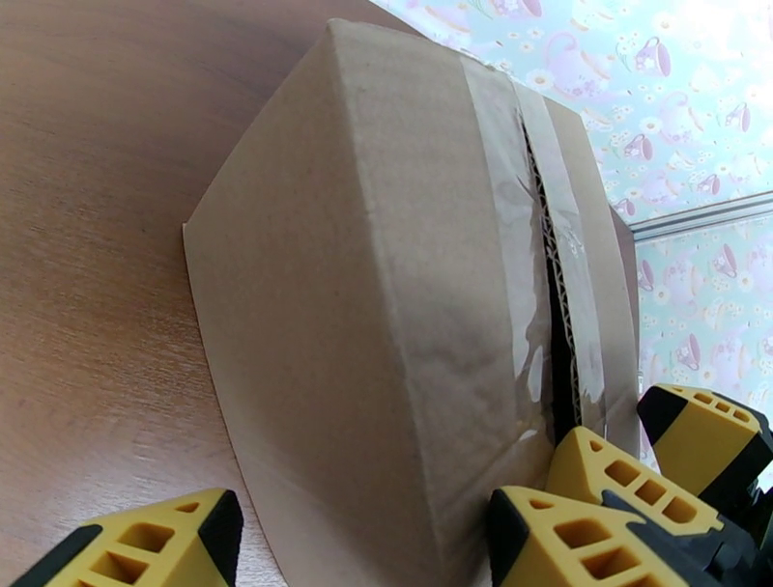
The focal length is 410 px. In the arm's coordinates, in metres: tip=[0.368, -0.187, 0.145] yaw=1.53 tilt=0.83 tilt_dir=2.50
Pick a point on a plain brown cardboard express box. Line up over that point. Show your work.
Plain brown cardboard express box: at (380, 374)
Spot straight below the gripper: (373, 502)
Gap right in the picture ≈ -0.004 m
Gap up in the picture ≈ 0.032 m
Picture right, in the arm's axes = (cos(yaw), sin(yaw)) = (cos(1.53), sin(1.53)) = (0.041, 0.999)
Picture up, in the arm's axes = (-sin(yaw), cos(yaw)) = (-0.999, 0.041)
Move = gap right × picture right + gap up × picture up = -0.004 × (0.041, 0.999) + 0.032 × (-0.999, 0.041) = (-0.032, -0.003) m
Goal = tip + move = (0.368, -0.187) + (-0.032, -0.003) = (0.336, -0.190) m
Length of the move = √((-0.032)² + (-0.003)²) = 0.032 m
Lined up to begin with (within 0.02 m)? 0.032 ≥ 0.02, so no
